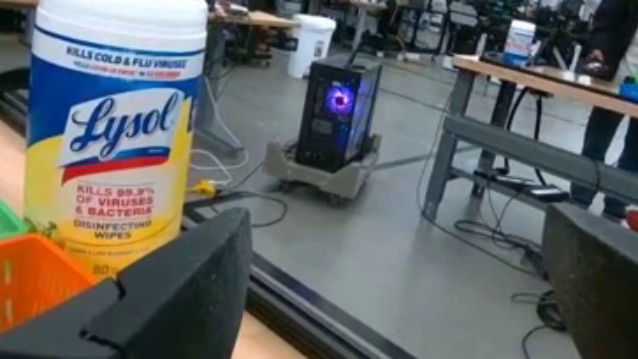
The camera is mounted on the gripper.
**Report the depth value at pixel (361, 238). I need it in m.**
2.50

**From this vantage point, how far off is pixel (338, 101)? I need it in m.**
2.74

**What distance separates pixel (377, 300) from the camera? I need it in m.**
2.07

**How far do you reckon pixel (122, 185) is from pixel (352, 333)? I need it in m.**
0.18

**In this picture, how far from the camera is pixel (352, 333)? I need it in m.**
0.41

**Pixel (122, 185) is how far from the camera? I need it in m.**
0.36

**Can you tell me which is farther away, pixel (422, 277) or pixel (210, 349)?**
pixel (422, 277)

